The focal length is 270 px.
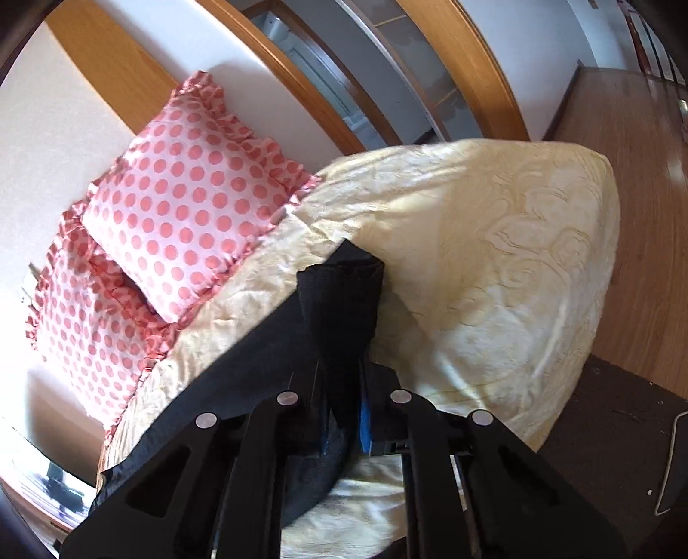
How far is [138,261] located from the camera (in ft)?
1.325

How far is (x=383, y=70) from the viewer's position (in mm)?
1804

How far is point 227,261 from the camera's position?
0.460 metres

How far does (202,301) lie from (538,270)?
521mm

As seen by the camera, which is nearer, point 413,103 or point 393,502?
point 393,502

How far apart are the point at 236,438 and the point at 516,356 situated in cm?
12.0

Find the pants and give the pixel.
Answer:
(340, 293)

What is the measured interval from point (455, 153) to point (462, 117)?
1.355 metres

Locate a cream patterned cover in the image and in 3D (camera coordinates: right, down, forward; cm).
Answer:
(495, 258), at (8.9, -1.2, 13.8)

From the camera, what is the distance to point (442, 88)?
3.517ft

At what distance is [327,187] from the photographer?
1.352ft

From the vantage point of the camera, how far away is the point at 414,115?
211.1 cm

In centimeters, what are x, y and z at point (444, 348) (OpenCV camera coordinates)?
(5.2, 3.6, 12.6)

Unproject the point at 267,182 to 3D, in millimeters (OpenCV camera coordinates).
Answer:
(-146, -186, 468)

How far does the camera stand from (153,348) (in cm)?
44.1

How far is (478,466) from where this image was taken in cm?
4.9

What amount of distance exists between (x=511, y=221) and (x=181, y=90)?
0.686 metres

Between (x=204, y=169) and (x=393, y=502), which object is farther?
(x=204, y=169)

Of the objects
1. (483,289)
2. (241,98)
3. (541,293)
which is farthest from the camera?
(241,98)
